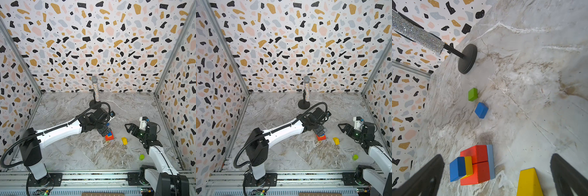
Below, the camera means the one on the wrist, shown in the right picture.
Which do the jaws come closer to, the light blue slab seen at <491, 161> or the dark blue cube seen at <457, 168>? The answer is the dark blue cube.
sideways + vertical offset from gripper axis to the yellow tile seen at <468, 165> Move 5.1 cm to the left and 11.3 cm down to align with the yellow tile seen at <468, 165>.
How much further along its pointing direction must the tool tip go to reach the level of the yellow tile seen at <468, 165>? Approx. 6.9 cm.
